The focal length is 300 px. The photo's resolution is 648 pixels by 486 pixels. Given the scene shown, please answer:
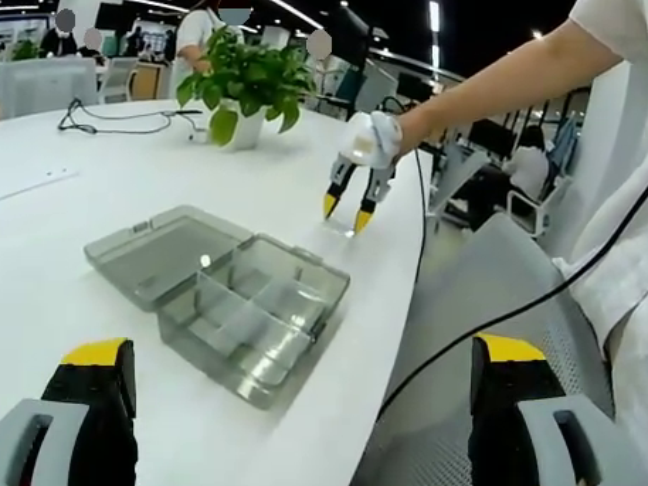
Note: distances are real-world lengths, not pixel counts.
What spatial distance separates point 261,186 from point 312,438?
461 millimetres

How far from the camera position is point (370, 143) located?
1.176 feet

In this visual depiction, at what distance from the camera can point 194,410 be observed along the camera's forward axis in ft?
0.59

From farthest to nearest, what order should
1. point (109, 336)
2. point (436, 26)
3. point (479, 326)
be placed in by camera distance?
point (436, 26), point (479, 326), point (109, 336)

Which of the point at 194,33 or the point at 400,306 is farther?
the point at 194,33

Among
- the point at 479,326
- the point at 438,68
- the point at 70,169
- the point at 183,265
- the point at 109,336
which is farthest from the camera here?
the point at 438,68

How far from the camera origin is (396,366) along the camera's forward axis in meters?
0.29

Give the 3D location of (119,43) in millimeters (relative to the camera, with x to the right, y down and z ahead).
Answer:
(-2473, -2387, 2378)

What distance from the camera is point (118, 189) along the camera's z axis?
388mm

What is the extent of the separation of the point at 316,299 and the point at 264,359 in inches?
3.93

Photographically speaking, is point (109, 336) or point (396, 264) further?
point (396, 264)

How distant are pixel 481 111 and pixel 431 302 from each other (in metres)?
0.28

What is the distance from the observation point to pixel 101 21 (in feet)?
6.42

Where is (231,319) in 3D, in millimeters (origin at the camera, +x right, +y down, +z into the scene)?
(-82, 71, 256)

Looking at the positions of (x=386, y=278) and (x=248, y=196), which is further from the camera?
(x=248, y=196)

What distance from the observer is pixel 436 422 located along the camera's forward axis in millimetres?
186

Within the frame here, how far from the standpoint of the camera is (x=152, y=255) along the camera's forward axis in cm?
27.1

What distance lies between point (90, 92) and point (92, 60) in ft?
0.47

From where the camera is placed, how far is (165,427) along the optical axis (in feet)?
0.52

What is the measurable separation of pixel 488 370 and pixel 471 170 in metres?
1.39

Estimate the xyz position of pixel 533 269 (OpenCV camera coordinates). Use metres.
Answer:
(0.204, 0.032, 0.237)

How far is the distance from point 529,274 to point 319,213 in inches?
14.44

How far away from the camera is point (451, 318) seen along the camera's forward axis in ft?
0.95
